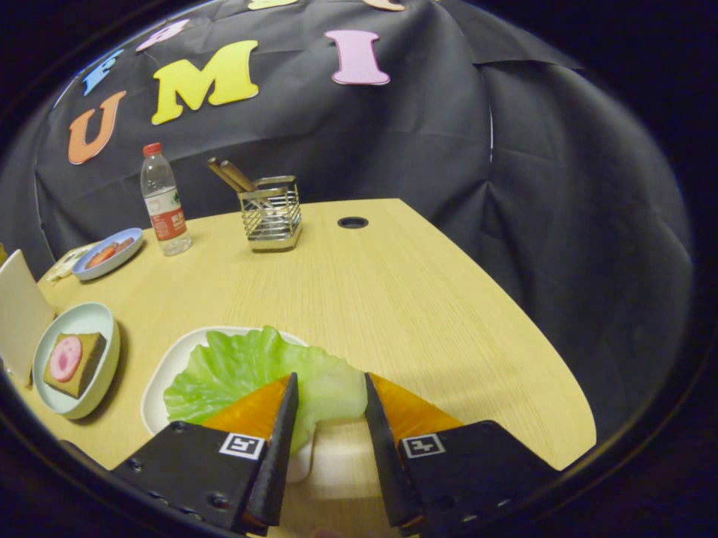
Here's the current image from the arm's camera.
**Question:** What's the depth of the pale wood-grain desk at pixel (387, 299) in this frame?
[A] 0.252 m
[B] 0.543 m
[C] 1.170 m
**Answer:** [A]

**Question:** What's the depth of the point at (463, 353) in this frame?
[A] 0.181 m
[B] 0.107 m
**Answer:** [A]

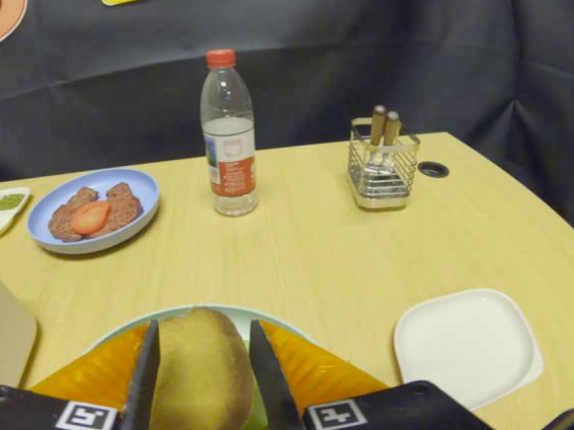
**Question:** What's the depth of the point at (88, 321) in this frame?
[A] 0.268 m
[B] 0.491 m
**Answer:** [A]

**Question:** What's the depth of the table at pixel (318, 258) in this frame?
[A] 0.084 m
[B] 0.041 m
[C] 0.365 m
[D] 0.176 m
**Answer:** [C]

